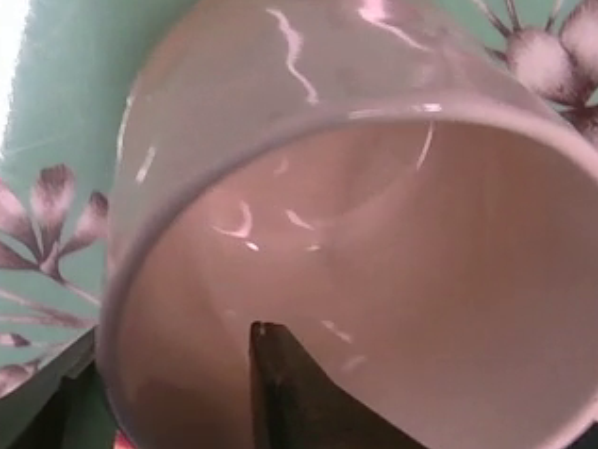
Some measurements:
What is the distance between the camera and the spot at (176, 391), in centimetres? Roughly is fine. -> 14 cm.
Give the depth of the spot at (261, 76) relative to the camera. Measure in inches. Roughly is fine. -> 5 in.
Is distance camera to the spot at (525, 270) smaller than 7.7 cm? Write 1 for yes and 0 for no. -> 0
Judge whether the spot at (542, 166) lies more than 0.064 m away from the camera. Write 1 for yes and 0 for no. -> 1
